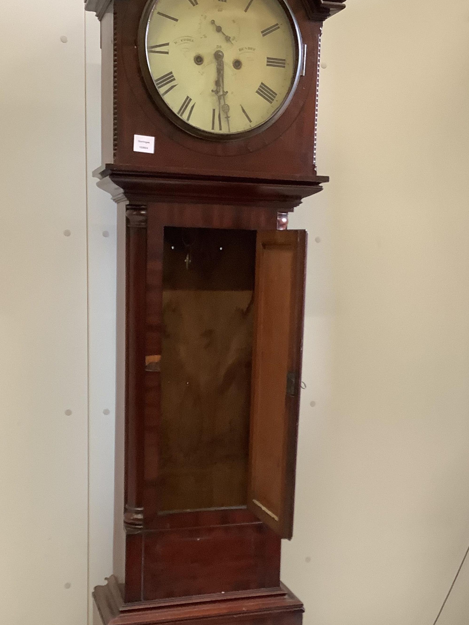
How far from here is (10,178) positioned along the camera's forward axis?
1.95 meters

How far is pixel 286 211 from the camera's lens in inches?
71.9

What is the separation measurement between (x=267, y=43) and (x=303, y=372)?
33.5 inches

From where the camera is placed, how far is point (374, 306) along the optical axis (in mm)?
2246

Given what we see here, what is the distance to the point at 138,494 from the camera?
178cm

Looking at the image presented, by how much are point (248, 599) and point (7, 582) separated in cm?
59

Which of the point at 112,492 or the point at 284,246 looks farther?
the point at 112,492

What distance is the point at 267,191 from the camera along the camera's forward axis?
1.76 m

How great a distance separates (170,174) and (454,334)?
3.38ft

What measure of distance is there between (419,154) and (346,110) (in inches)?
9.1

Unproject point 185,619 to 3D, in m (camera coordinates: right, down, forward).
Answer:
(-0.11, 0.66, 1.80)

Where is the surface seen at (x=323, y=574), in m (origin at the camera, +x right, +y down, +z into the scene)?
(0.24, 0.70, 2.24)

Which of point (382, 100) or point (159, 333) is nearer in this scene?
point (159, 333)

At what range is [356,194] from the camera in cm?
221

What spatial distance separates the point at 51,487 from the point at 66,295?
46 centimetres

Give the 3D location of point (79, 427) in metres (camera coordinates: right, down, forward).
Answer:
(-0.37, 0.27, 2.03)

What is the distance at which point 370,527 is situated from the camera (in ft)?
7.48

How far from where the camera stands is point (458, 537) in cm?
236

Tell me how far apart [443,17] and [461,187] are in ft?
1.42

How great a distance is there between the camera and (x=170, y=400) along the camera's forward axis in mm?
1872
